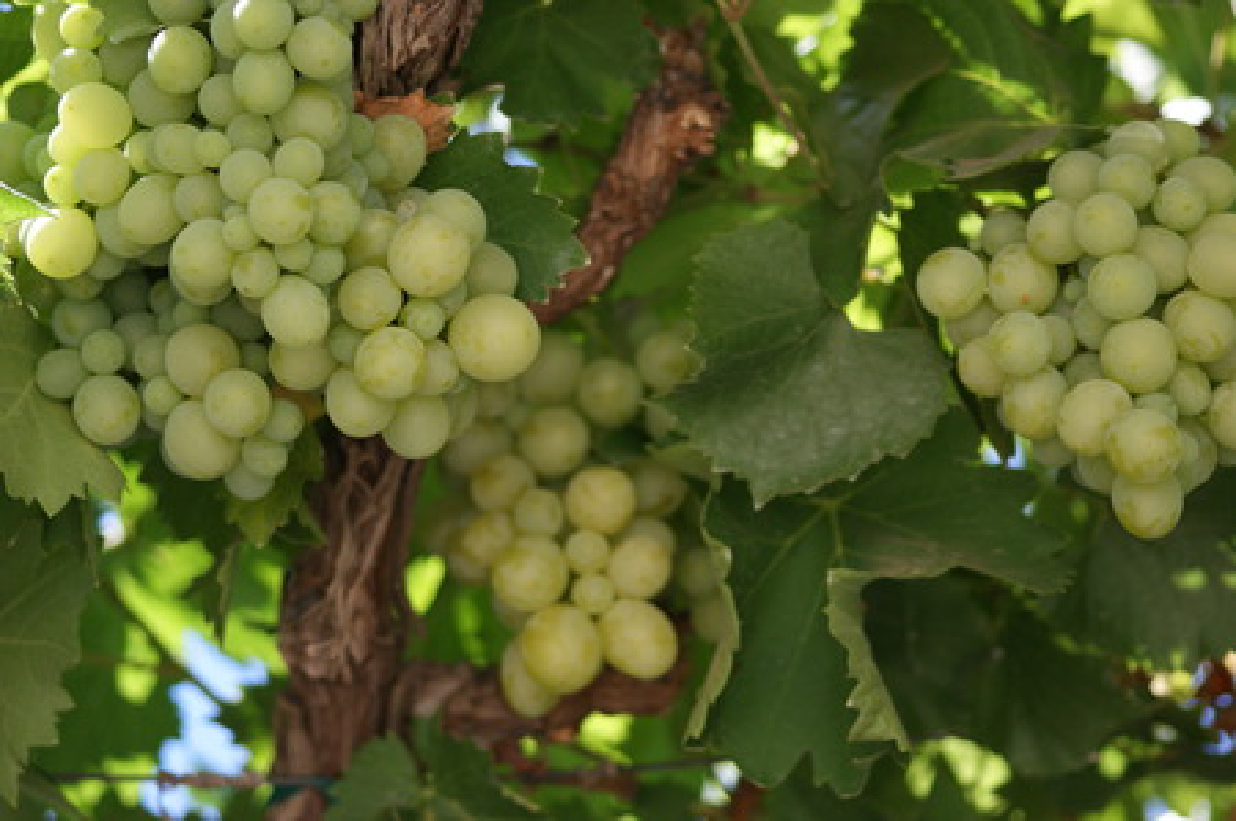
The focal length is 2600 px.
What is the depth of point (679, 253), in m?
0.683
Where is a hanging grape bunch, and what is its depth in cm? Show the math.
Location: (578, 520)
Endpoints: (569, 336), (580, 687)
Size in the image = √((580 − 569)² + (687 − 336)²) = 351 px
True size ≈ 8.6 cm
Distance from the camera = focal length × true size / size in the image = 2600 × 8.6 / 351 = 63.7 cm
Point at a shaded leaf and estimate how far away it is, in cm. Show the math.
Location: (797, 372)
Endpoints: (699, 275), (883, 457)
Size in the image = √((883 − 699)² + (457 − 275)²) = 259 px
True size ≈ 5.7 cm
Distance from the camera = focal length × true size / size in the image = 2600 × 5.7 / 259 = 57.2 cm
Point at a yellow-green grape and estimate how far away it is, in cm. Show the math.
Location: (561, 649)
Endpoints: (545, 610), (578, 690)
Size in the image = √((578 − 545)² + (690 − 610)²) = 87 px
True size ≈ 2.1 cm
Distance from the camera = focal length × true size / size in the image = 2600 × 2.1 / 87 = 62.8 cm
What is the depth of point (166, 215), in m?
0.518
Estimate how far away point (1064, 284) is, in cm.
55.9
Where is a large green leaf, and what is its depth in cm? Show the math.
Location: (869, 542)
Endpoints: (718, 745), (976, 437)
Size in the image = √((976 − 718)² + (745 − 437)²) = 402 px
True size ≈ 9.3 cm
Distance from the camera = focal length × true size / size in the image = 2600 × 9.3 / 402 = 60.1 cm
